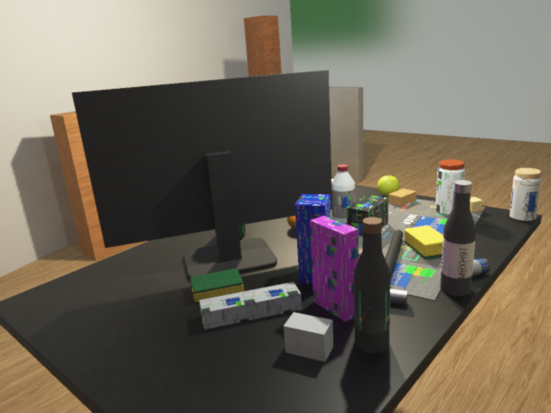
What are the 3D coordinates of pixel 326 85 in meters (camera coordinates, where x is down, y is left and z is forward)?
(-0.289, -0.123, 1.076)

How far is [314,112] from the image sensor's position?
1.09 m

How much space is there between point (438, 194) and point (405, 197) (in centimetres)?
12.0

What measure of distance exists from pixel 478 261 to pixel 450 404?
31.11 inches

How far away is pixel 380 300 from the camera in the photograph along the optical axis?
732 mm

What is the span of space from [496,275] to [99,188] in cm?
90.7

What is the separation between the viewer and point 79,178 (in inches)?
103.82

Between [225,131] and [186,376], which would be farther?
[225,131]

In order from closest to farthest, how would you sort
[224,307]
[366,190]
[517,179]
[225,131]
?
[224,307], [225,131], [517,179], [366,190]

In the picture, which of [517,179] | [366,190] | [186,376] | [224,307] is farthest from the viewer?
[366,190]

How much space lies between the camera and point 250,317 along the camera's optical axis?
2.891 feet

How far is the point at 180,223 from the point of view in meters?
1.08

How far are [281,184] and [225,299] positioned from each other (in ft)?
1.15

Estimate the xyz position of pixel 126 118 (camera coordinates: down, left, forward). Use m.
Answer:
(-0.191, 0.323, 0.972)

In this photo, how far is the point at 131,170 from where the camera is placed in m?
1.01

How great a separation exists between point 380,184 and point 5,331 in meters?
1.87

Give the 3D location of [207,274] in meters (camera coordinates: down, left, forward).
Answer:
(0.155, 0.153, 1.017)

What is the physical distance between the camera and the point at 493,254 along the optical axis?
107.4 centimetres

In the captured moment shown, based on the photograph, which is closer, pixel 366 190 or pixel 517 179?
pixel 517 179

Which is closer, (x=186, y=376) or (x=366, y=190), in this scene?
(x=186, y=376)

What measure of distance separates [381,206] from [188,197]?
20.90 inches

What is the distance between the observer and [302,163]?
111.9 centimetres

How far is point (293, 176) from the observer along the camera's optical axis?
3.685 ft
